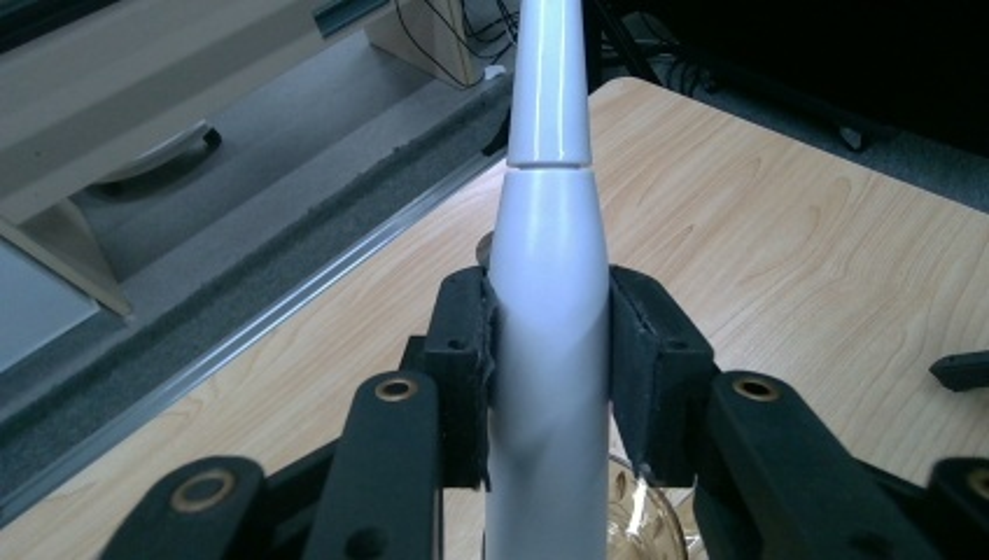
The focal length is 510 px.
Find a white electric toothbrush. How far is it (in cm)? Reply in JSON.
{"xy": [546, 498], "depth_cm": 9.2}
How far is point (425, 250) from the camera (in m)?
0.429
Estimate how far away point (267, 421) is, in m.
0.359
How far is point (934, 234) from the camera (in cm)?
35.6
